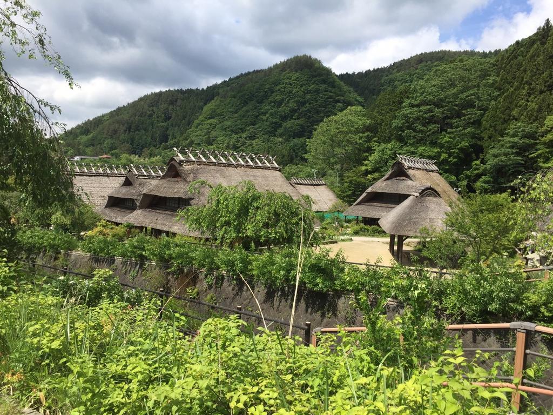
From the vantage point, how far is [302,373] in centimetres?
249

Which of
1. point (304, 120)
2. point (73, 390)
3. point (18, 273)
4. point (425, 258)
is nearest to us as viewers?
point (73, 390)

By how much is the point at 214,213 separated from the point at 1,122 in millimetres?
8035

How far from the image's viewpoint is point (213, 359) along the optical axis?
95.7 inches

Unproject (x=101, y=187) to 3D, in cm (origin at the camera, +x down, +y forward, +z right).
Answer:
(-159, 2864, -1377)

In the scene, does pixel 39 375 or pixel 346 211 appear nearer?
pixel 39 375

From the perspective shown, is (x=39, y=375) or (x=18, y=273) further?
(x=18, y=273)

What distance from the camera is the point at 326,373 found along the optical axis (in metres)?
2.11

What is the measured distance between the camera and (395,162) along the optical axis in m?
26.4

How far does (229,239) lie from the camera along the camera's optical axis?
13.1 meters

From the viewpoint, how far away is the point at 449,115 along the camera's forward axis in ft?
124

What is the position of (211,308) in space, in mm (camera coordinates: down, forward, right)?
(2666, 9648, -1723)

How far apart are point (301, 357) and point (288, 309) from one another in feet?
23.7

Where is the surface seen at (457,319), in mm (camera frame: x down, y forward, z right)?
(2137, 6949, 3455)

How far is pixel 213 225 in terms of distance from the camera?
1352cm

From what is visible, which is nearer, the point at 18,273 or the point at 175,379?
the point at 175,379

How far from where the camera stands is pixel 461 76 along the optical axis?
38.6m

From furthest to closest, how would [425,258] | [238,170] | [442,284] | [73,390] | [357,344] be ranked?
1. [238,170]
2. [425,258]
3. [442,284]
4. [357,344]
5. [73,390]

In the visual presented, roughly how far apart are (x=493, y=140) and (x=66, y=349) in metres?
37.4

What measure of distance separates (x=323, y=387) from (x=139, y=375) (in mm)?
1162

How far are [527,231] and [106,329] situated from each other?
323 inches

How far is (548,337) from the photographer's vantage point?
5.99 metres

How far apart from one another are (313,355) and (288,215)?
10.0 m
